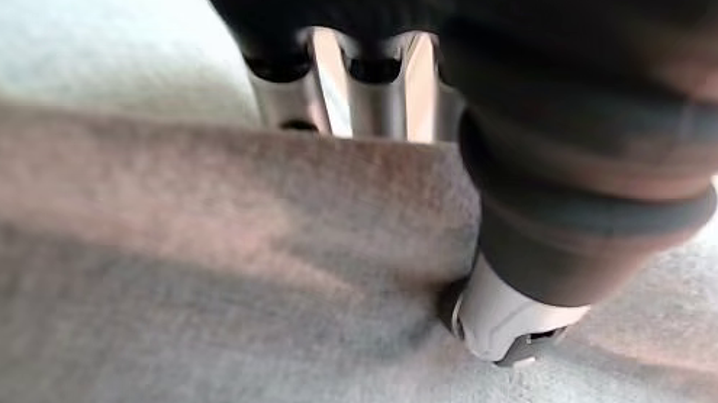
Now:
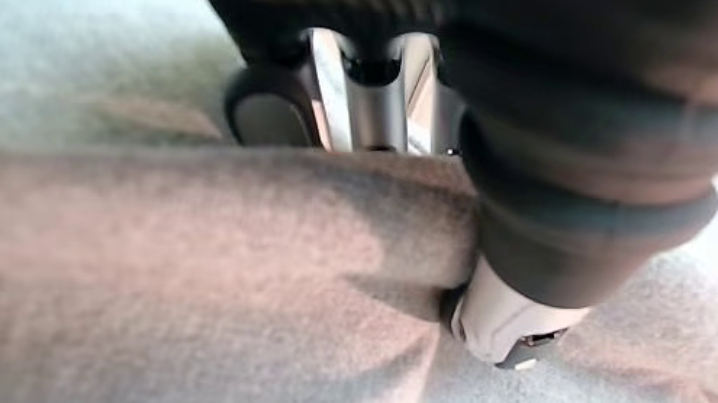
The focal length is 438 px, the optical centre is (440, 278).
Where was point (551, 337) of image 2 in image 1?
on the gripper
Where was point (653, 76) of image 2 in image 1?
on the gripper
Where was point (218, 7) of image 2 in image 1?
on the gripper
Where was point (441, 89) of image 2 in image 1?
on the gripper
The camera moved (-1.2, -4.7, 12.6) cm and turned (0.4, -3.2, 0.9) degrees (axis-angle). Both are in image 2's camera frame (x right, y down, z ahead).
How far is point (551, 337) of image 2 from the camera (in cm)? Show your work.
Same point in image 1: it moves with the camera, so can't triangulate
Estimated depth ≈ 8.8 cm
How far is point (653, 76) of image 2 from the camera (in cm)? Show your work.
Same point in image 1: it moves with the camera, so can't triangulate
Estimated depth ≈ 4.9 cm
